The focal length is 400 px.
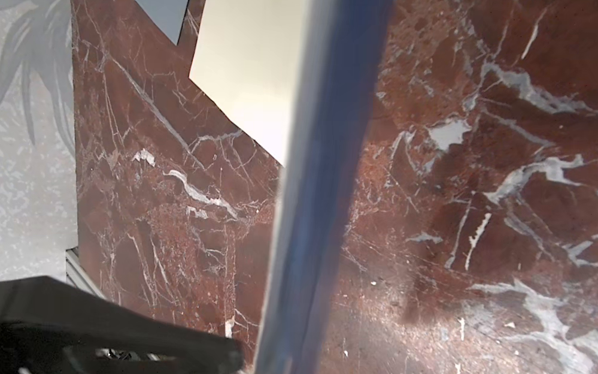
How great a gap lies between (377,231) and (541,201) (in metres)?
0.091

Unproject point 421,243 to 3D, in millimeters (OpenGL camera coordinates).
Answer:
(71, -32, -245)

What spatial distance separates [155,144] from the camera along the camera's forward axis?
43.6 centimetres

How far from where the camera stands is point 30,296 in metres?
0.132

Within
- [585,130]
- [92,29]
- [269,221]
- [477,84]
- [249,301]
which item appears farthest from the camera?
[92,29]

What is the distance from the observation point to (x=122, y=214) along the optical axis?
51.6 centimetres

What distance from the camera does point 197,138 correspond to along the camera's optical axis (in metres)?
0.383

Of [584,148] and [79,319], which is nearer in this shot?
[79,319]

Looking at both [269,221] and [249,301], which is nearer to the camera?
[269,221]

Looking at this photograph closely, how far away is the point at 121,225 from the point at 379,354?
0.388 meters

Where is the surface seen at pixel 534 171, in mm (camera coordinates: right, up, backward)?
(111, 6, -204)

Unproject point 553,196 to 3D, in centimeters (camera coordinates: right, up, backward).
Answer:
(11.8, -0.5, -19.9)

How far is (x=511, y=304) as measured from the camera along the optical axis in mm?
215

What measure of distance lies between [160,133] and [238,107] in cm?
13.5

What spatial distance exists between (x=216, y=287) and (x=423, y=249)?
222 mm

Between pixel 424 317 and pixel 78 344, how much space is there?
19.2 cm

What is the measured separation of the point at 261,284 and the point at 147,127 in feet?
0.721

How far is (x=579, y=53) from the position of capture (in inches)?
7.43

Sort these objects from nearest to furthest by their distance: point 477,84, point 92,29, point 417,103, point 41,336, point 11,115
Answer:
1. point 41,336
2. point 477,84
3. point 417,103
4. point 92,29
5. point 11,115

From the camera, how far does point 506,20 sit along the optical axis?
0.206m

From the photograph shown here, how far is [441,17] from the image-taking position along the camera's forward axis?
22.5 cm

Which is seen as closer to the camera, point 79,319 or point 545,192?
point 79,319

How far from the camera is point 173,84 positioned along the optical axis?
0.400 meters
